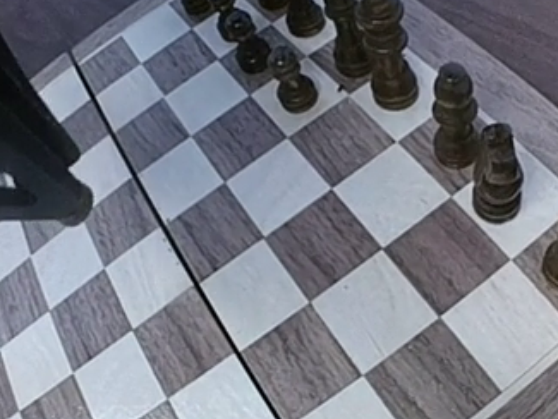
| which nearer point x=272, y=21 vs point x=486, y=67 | Point x=486, y=67. |
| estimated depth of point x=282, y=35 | 25.4 centimeters. |
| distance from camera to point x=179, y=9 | 28.6 centimeters. |
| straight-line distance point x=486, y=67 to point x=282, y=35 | 9.2 centimeters. |
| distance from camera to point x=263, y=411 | 17.6 centimeters. |
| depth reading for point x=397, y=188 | 20.0 centimeters. |
